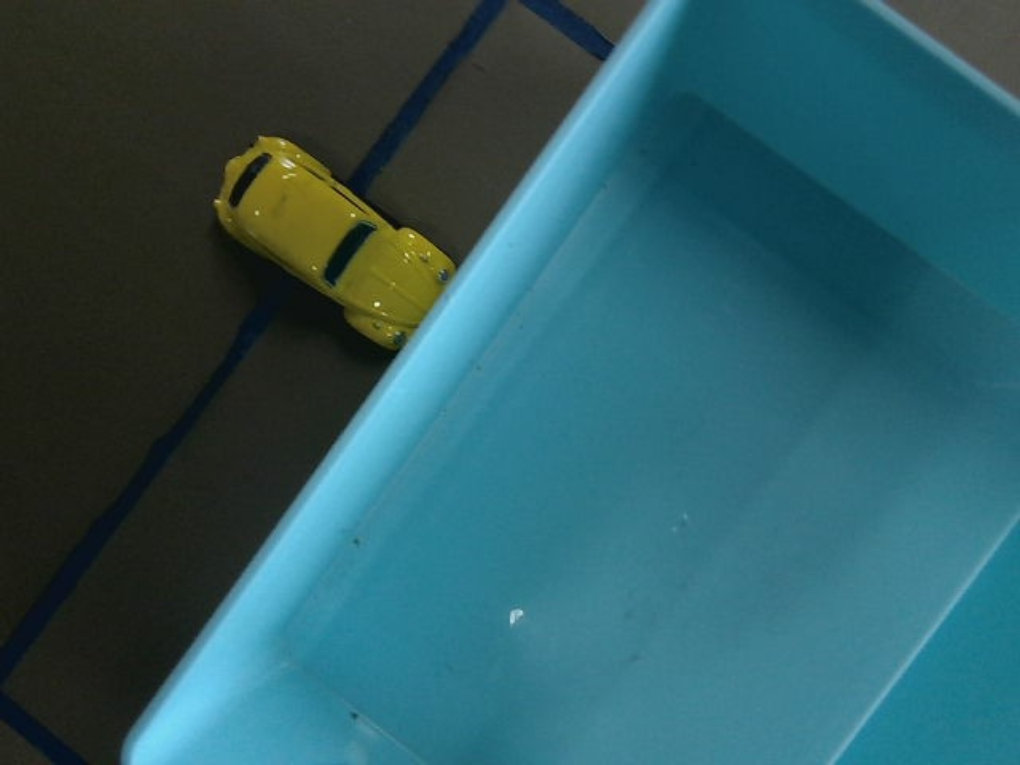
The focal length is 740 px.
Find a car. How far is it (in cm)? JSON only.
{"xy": [281, 203], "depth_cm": 29.7}
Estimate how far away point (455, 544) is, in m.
0.321
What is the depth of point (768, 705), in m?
0.315
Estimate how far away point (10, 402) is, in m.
0.335
